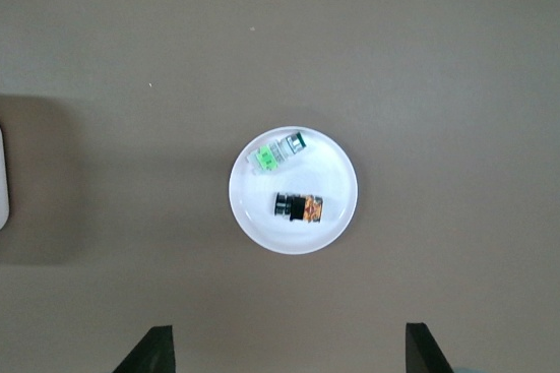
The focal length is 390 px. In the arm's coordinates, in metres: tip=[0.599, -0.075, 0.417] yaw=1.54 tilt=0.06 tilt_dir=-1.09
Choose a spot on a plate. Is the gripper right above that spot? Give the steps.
Plate: at (320, 171)
Spot straight below the gripper: (319, 188)
Error right in the image ≈ 0.002 m
Error up in the image ≈ 0.025 m
Image right, in the arm's axes = (cos(yaw), sin(yaw)) = (cos(1.54), sin(1.54)) = (0.031, 1.000)
Image up, in the arm's axes = (-sin(yaw), cos(yaw)) = (-1.000, 0.031)
Move = error right * image right + error up * image up = 0.002 * (0.031, 1.000) + 0.025 * (-1.000, 0.031) = (-0.025, 0.003) m
Goal = tip + move = (0.599, -0.075) + (-0.025, 0.003) = (0.574, -0.072) m
Length of the move = sqrt((-0.025)^2 + 0.003^2) = 0.025 m
Lined up (within 0.02 m)? 0.025 >= 0.02, so no
